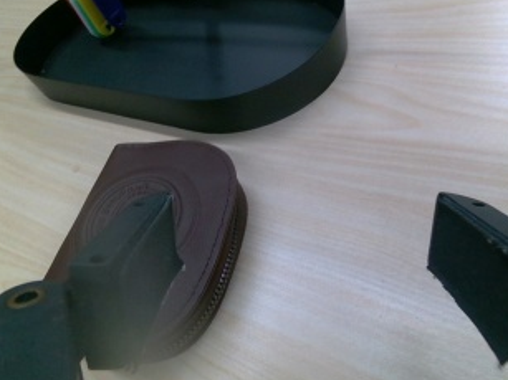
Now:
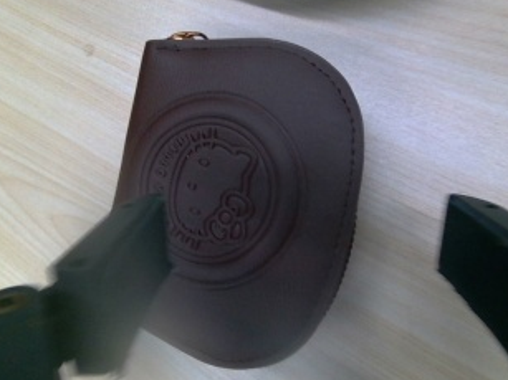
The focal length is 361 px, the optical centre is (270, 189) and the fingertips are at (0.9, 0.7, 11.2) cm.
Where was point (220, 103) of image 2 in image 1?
[154, 171]
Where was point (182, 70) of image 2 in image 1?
[134, 157]
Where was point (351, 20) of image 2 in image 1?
[245, 143]
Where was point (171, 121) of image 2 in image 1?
[119, 182]
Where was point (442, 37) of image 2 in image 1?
[293, 146]
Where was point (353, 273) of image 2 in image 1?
[234, 289]
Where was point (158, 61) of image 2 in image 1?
[120, 154]
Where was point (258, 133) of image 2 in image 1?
[175, 185]
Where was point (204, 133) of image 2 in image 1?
[140, 186]
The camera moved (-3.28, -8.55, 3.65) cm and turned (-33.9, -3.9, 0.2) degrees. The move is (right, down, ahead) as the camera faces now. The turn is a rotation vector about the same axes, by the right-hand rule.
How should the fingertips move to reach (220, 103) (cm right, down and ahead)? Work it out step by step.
Same point in image 1: (154, 171)
Lens distortion: small
Without the rotation = (154, 171) rotated by (33.9, 3.9, -0.2) degrees = (156, -77)
Shift in y = -77 - 103 = -180 px
Pixels from centre = -77 - 189 = -266 px
Depth = (focal length * move down - pixels from centre * move ahead) / shift = (361 * (-8.55) - (-266) * 3.65) / (-180) = (-3086.55 - (-970.9)) / (-180) = -2115.65 / (-180) = 11.8 cm
Right of the camera = (x - centre x) * depth / focal length = (220 - 270) * 11.8 / 361 = -1.6 cm
Down from the camera = (y - centre y) * depth / focal length = (103 - 189) * 11.8 / 361 = -2.8 cm
Offset = (right, down, depth) - fingertips = (-1.6, -2.8, 11.8) - (0.9, 0.7, 11.2) = (-2.5, -3.5, 0.6) cm
If I closed now, would that point be between the fingertips? no
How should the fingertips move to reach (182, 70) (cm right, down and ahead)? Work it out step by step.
Same point in image 1: (134, 157)
Lens distortion: small
Without the rotation = (134, 157) rotated by (33.9, 3.9, -0.2) degrees = (128, -97)
Shift in y = -97 - 70 = -167 px
Pixels from centre = -97 - 189 = -286 px
Depth = (focal length * move down - pixels from centre * move ahead) / shift = (361 * (-8.55) - (-286) * 3.65) / (-167) = (-3086.55 - (-1043.9)) / (-167) = -2042.65 / (-167) = 12.2 cm
Right of the camera = (x - centre x) * depth / focal length = (182 - 270) * 12.2 / 361 = -3.0 cm
Down from the camera = (y - centre y) * depth / focal length = (70 - 189) * 12.2 / 361 = -4.0 cm
Offset = (right, down, depth) - fingertips = (-3.0, -4.0, 12.2) - (0.9, 0.7, 11.2) = (-3.9, -4.7, 1.0) cm
If I closed now, would that point be between the fingertips? no
